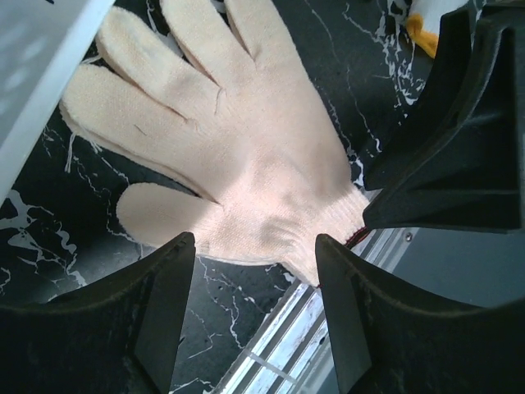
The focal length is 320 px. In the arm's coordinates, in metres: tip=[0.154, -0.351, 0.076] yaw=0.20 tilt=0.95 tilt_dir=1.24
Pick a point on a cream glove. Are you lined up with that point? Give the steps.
Cream glove: pixel (235, 126)
Going straight down, the gripper lands at: (207, 225)
Gap right in the picture ≈ 0.018 m
Gap up in the picture ≈ 0.059 m
Picture right, in the arm's axes = (cos(yaw), sin(yaw)) = (cos(0.20), sin(0.20)) = (0.980, 0.199)
Picture up, in the arm's axes = (-sin(yaw), cos(yaw)) = (-0.199, 0.980)
Move = gap right × picture right + gap up × picture up = 0.018 × (0.980, 0.199) + 0.059 × (-0.199, 0.980) = (0.006, 0.061) m
New position = tip + move = (0.154, -0.351) + (0.006, 0.061) = (0.160, -0.290) m
Length of the move = √(0.006² + 0.061²) = 0.061 m
Lined up (within 0.02 m)? 0.061 ≥ 0.02, so no
